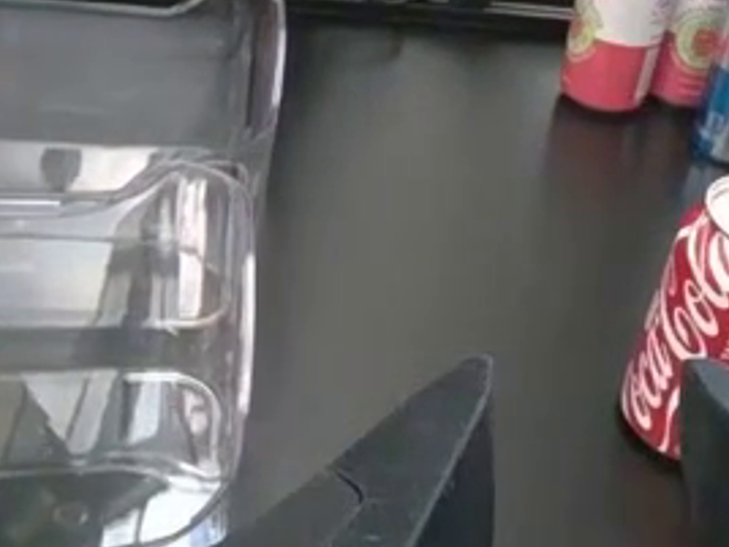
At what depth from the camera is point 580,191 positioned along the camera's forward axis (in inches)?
21.75

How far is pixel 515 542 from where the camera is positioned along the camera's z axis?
354mm

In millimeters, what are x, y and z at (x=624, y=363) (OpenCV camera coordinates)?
(133, 46, 437)

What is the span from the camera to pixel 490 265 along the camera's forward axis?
493 millimetres

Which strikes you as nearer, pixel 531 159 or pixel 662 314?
pixel 662 314

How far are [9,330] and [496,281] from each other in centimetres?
23.5

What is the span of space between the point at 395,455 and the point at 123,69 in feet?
1.922

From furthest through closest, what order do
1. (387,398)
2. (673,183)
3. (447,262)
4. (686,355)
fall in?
(673,183) > (447,262) > (387,398) > (686,355)

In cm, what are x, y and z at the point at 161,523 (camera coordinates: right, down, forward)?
(-7.3, 9.3, 34.9)

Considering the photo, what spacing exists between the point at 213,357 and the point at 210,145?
0.656ft

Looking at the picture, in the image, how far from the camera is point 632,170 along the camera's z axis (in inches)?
22.62

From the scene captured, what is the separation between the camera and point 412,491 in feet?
0.232

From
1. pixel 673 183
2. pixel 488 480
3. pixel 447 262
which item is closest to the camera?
pixel 488 480

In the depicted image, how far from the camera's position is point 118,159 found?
542 millimetres

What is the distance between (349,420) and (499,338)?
0.305ft

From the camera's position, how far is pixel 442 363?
434 mm

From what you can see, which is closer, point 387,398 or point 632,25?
point 387,398

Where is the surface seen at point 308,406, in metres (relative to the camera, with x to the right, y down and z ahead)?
(-0.023, 0.059, 0.407)

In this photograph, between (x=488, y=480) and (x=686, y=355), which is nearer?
(x=488, y=480)

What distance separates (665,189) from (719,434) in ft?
1.656

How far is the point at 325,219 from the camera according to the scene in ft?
1.700

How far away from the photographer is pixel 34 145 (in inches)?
21.49

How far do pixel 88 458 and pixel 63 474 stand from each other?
0.034 feet
